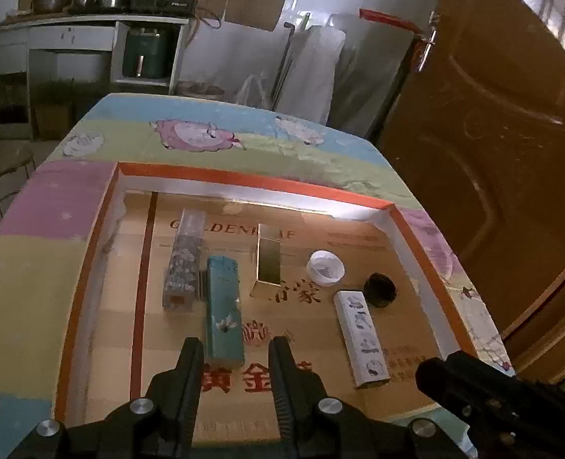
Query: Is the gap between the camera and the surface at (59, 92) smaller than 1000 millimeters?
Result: No.
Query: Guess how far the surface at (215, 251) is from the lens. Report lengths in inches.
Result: 9.6 inches.
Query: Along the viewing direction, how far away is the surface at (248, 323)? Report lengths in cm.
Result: 20.5 centimeters.
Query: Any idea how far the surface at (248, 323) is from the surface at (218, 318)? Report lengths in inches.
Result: 1.1 inches.
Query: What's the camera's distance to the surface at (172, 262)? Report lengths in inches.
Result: 7.7 inches.
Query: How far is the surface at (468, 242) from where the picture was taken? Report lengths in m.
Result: 0.667 meters.
